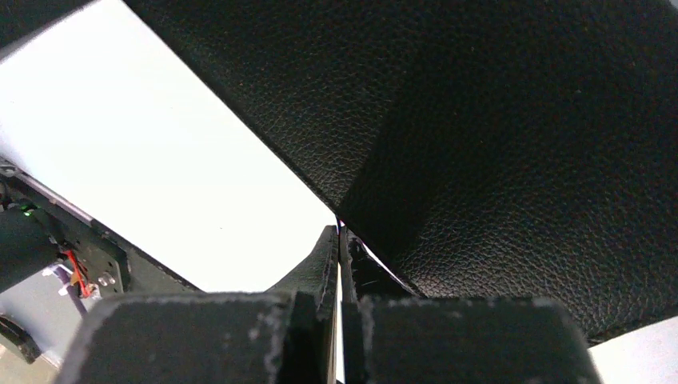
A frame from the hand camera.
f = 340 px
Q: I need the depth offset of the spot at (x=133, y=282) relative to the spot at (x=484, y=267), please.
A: Approximately 18.0 cm.
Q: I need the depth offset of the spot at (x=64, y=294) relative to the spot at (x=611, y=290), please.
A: Approximately 31.5 cm.
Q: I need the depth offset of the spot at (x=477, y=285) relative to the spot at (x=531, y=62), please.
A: Approximately 4.3 cm.
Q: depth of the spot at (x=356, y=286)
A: Approximately 8.3 cm.
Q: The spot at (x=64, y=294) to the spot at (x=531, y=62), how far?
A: Approximately 56.5 cm.
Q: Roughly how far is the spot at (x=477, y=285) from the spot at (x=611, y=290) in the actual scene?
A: Approximately 4.7 cm.
